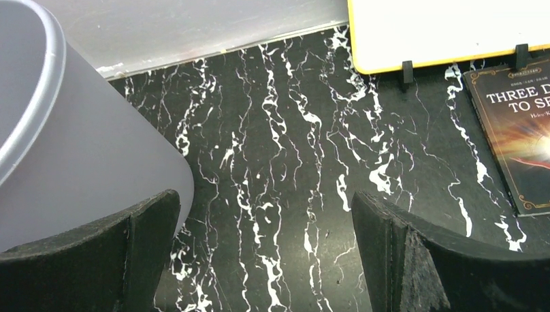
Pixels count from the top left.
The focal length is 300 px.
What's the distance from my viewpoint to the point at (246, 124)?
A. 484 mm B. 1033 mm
A. 484 mm
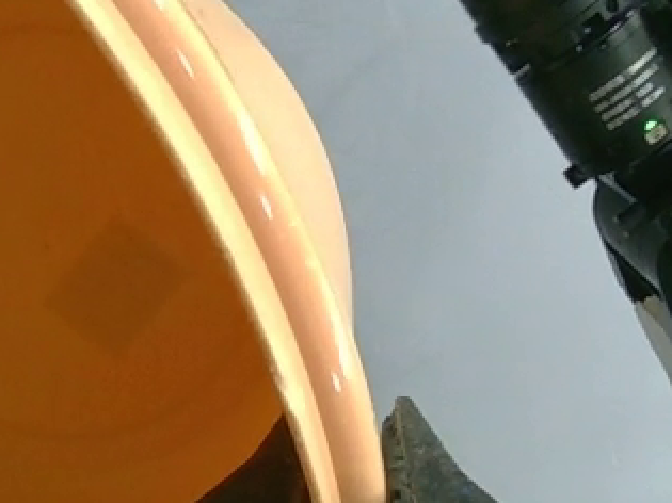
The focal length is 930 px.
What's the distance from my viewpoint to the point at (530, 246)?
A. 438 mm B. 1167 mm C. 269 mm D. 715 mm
D. 715 mm
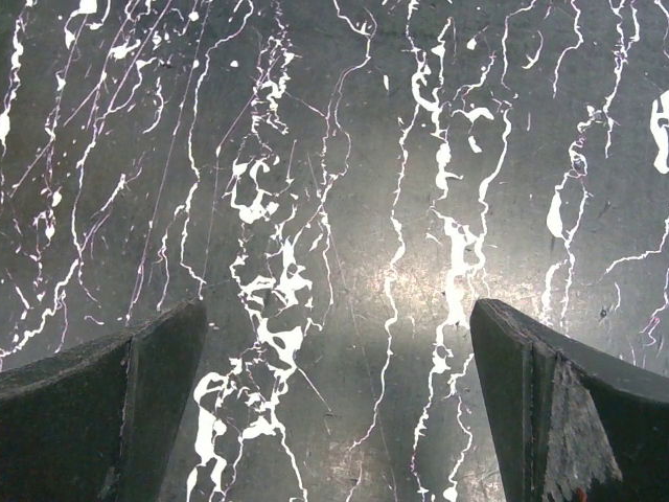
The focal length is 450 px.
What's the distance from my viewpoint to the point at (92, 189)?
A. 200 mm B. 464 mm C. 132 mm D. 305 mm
D. 305 mm
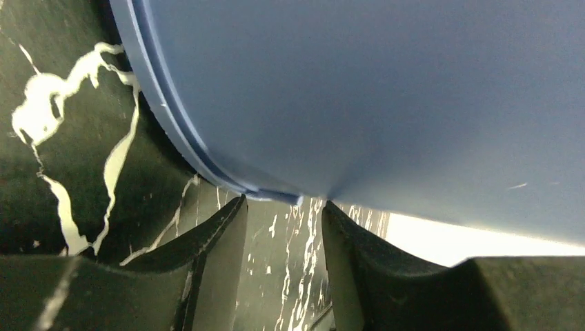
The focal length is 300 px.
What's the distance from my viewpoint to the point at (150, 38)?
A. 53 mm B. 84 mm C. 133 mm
B. 84 mm
